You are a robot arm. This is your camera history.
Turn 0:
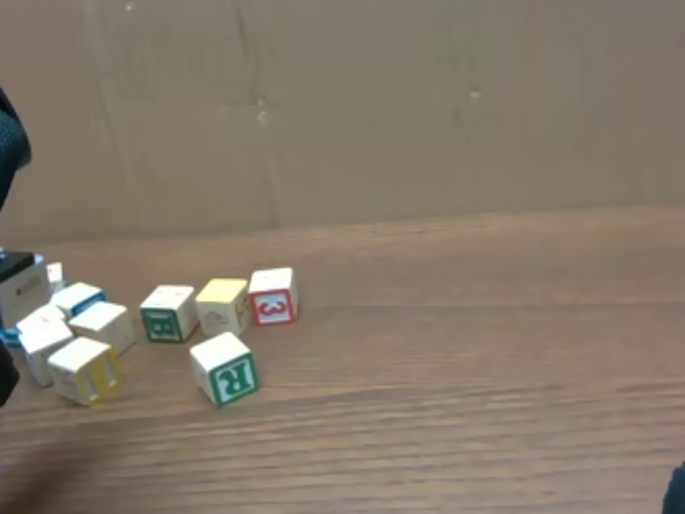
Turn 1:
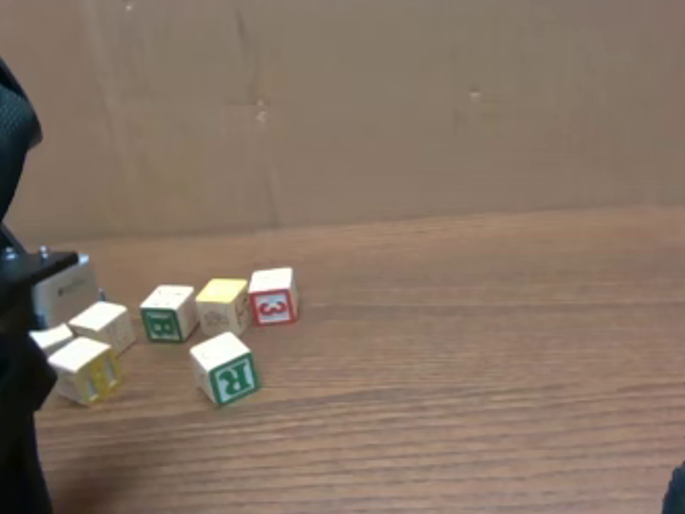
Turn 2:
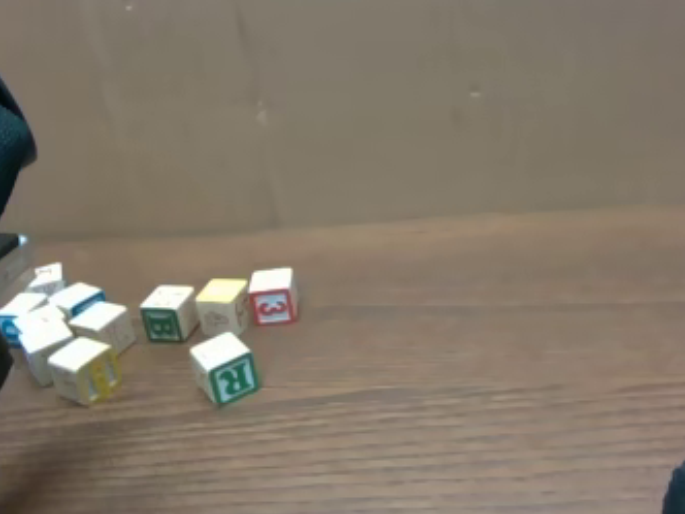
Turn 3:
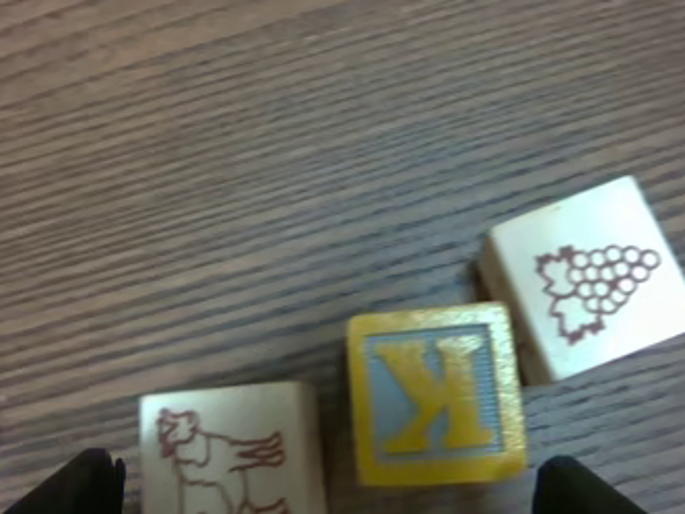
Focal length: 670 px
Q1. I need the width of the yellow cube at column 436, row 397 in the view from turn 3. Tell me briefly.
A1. I'd say 2.9 cm.

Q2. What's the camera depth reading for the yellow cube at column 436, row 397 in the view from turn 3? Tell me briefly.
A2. Depth: 11.8 cm.

